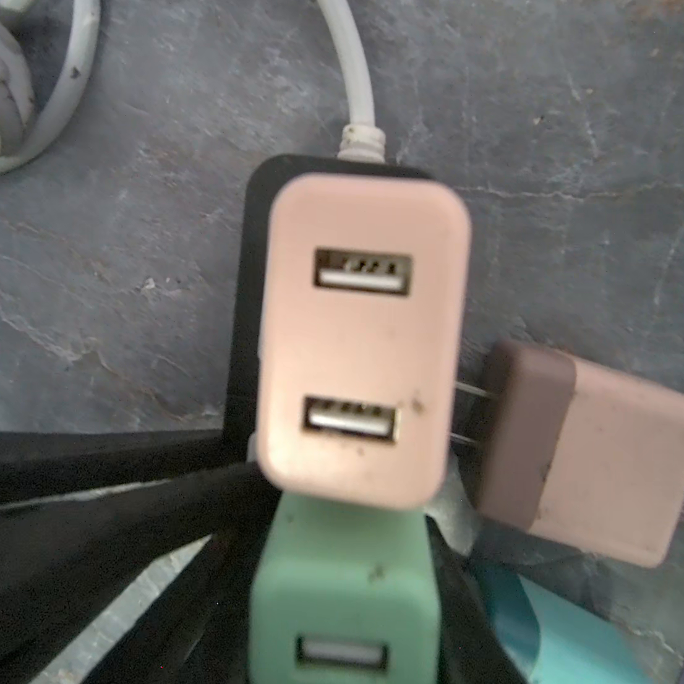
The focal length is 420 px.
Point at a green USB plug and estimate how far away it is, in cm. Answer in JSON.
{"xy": [341, 589], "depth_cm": 5.9}
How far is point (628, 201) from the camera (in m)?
0.117
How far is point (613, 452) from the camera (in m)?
0.097
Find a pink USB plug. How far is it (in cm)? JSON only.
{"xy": [363, 338], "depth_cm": 5.3}
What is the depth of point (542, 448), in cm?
9.8
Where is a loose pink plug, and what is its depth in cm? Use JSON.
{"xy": [590, 455], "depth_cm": 9.7}
